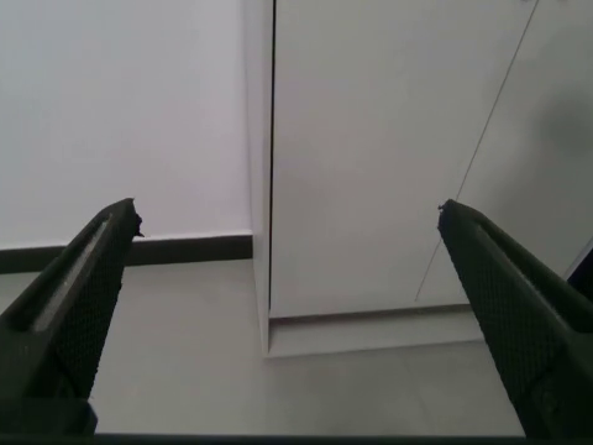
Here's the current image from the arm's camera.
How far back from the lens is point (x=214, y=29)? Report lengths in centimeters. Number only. 64.7
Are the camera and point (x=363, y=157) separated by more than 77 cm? nope
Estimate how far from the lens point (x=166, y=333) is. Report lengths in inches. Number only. 31.8
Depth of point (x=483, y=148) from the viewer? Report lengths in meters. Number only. 0.539
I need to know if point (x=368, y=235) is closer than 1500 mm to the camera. yep
